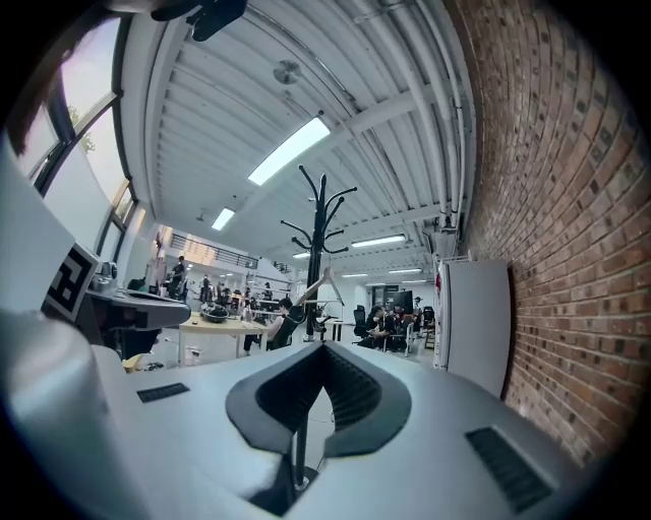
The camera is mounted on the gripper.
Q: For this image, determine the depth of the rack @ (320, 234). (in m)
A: 0.66
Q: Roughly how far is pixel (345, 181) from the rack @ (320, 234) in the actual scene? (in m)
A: 1.93
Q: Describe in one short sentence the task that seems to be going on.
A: The gripper seems to be hanging something on, or taking it off, a black coat stand.
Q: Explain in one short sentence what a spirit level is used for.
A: A spirit level is used to check whether a surface is perfectly horizontal or vertical.
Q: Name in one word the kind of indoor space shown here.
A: Office
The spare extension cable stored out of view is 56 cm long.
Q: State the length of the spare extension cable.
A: 56 cm
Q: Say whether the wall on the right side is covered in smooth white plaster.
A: No, it's brick.
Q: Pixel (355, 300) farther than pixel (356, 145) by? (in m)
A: 2.85
